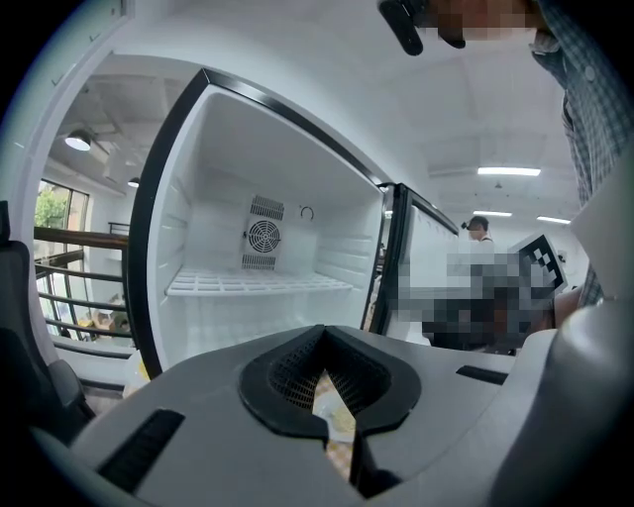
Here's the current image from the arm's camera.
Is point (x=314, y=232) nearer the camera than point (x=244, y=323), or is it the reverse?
point (x=244, y=323)
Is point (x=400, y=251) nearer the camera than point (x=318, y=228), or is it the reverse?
point (x=400, y=251)
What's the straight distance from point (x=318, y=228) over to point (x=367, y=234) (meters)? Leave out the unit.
0.17
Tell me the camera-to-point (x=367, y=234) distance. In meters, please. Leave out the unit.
0.35
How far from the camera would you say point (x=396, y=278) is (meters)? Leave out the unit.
0.31
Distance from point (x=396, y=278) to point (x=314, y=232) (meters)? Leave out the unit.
0.28
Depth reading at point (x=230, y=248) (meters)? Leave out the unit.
0.32
